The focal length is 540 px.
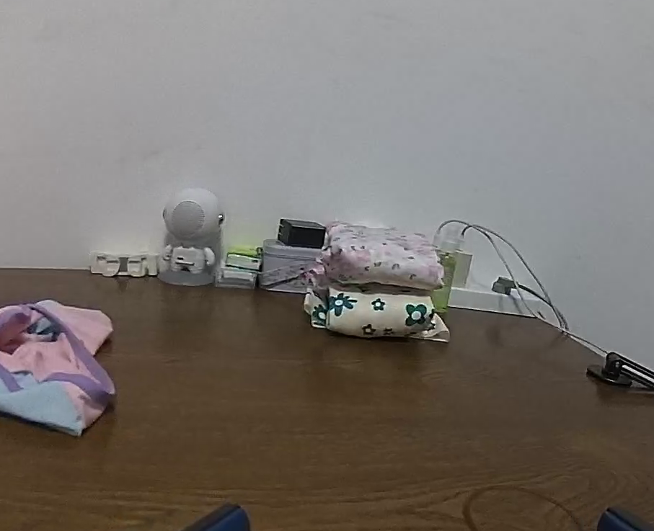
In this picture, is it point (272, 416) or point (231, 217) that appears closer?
point (272, 416)

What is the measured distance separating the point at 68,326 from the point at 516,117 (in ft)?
2.364

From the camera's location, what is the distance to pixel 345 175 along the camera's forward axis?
2.659ft

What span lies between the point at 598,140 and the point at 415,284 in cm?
53.0

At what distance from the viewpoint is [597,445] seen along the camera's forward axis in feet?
1.297

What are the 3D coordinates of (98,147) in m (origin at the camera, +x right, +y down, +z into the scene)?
(-0.339, -0.186, 0.739)

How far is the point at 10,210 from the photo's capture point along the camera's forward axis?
728 millimetres

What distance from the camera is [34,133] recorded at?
0.714 metres

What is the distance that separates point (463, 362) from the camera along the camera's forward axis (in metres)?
0.560

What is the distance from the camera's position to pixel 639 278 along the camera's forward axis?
36.77 inches

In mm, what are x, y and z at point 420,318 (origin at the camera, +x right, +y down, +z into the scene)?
(101, 58, 580)

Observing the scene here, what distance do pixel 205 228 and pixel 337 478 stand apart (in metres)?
0.485

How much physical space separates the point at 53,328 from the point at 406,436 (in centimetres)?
31.4

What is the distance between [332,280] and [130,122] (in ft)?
1.311

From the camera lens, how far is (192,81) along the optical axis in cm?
74.5

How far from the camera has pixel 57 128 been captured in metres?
0.721

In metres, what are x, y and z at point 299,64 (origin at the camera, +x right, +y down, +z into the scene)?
(-0.050, -0.299, 0.766)

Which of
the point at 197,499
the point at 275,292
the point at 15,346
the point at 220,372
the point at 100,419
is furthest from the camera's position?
the point at 275,292

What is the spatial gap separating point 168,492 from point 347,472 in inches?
4.47

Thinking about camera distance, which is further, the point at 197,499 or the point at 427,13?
the point at 427,13

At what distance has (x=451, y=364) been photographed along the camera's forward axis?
1.798 feet

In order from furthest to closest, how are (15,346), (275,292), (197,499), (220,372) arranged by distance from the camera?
(275,292) → (220,372) → (15,346) → (197,499)

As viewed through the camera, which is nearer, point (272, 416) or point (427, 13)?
point (272, 416)
